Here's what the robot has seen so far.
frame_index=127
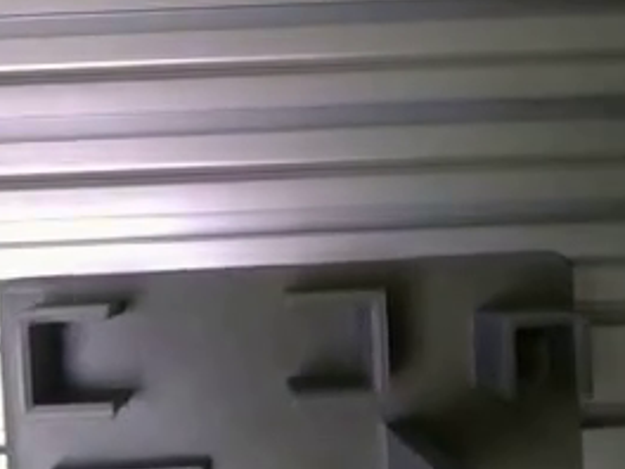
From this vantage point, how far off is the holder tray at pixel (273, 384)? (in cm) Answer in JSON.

{"value_cm": 34.8}

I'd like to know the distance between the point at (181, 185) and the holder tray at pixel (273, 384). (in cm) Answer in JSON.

{"value_cm": 8.3}

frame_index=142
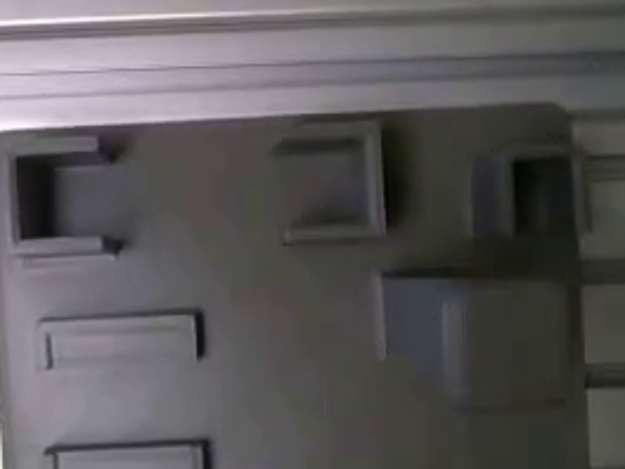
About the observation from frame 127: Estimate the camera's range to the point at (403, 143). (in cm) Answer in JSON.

{"value_cm": 36.4}

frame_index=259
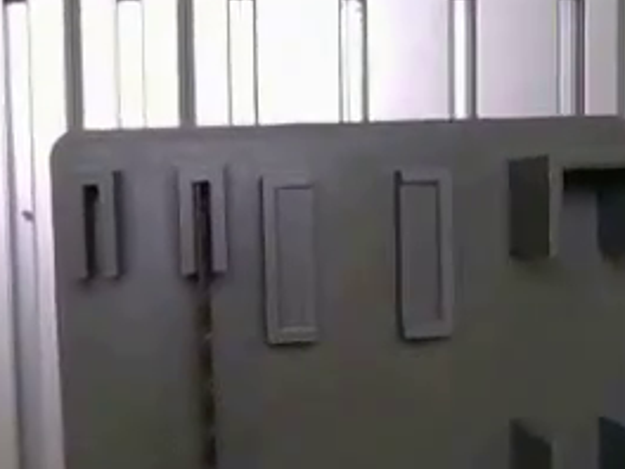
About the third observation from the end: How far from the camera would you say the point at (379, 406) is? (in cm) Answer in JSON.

{"value_cm": 35.2}

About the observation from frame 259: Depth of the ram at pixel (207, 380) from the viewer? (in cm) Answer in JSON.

{"value_cm": 32.4}

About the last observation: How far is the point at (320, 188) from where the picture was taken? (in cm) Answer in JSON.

{"value_cm": 32.8}

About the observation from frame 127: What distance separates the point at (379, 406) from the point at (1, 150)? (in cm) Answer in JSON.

{"value_cm": 17.3}

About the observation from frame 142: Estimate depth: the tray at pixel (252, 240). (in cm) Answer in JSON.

{"value_cm": 34.4}

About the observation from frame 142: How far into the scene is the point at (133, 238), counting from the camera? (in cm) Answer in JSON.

{"value_cm": 34.0}

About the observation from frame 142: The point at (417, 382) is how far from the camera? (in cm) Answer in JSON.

{"value_cm": 34.8}

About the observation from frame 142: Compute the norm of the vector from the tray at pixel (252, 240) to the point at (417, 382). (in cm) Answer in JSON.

{"value_cm": 8.0}

